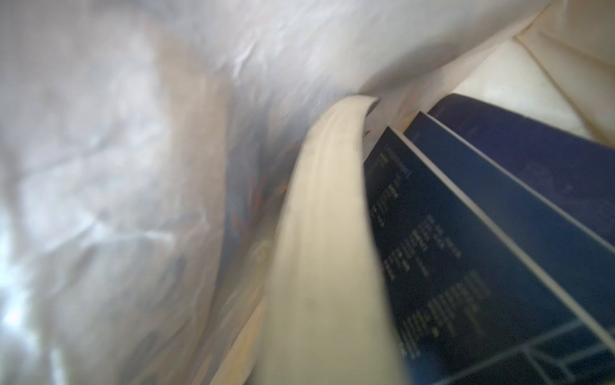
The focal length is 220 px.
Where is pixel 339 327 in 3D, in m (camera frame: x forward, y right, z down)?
(0.063, 0.010, 0.038)

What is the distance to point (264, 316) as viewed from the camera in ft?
0.231

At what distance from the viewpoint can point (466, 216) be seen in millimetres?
81

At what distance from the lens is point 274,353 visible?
65mm

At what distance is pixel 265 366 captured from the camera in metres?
0.062

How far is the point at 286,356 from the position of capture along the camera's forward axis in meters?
0.061

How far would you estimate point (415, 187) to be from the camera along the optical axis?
0.099 m

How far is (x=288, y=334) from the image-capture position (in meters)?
0.064

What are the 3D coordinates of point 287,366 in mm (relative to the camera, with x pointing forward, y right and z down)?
(59, -5, 45)

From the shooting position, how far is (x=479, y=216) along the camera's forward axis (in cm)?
7.8

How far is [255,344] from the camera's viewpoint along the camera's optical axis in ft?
0.512
